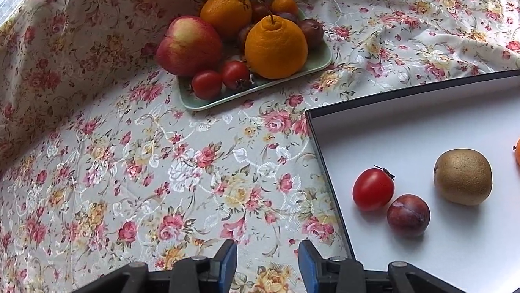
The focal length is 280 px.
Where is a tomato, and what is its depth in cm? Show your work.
Position in the image: (373, 189)
Edge pixels: (357, 208), (389, 171)
Size in pixels = sqrt((389 - 357)**2 + (208 - 171)**2) = 49 px
Actual size ~ 4.0 cm
Distance from the camera = focal length * actual size / size in pixels = 280 * 4.0 / 49 = 22.9 cm
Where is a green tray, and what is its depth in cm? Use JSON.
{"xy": [201, 103], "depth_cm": 30.7}
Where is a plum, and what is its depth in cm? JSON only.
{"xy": [408, 215], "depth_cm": 20.0}
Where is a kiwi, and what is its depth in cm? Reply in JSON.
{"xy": [463, 177], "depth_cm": 19.4}
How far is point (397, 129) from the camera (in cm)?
25.8
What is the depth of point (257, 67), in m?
0.279
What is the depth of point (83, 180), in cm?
29.6
